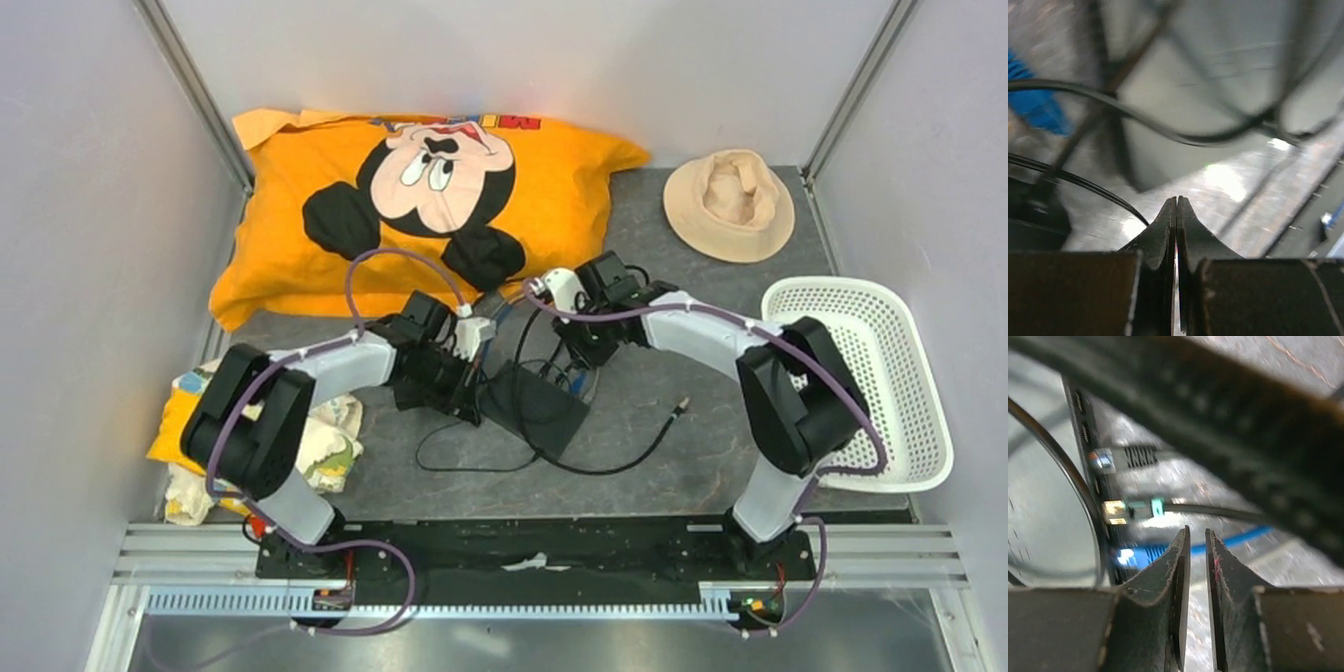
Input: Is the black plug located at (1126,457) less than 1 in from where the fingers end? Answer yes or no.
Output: no
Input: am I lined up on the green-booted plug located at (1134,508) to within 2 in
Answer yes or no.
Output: yes
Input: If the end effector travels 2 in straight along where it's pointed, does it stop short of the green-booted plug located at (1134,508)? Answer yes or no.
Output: no
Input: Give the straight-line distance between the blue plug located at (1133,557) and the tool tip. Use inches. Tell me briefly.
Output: Measured at the fingertips, my distance to the blue plug located at (1133,557) is 2.0 in.
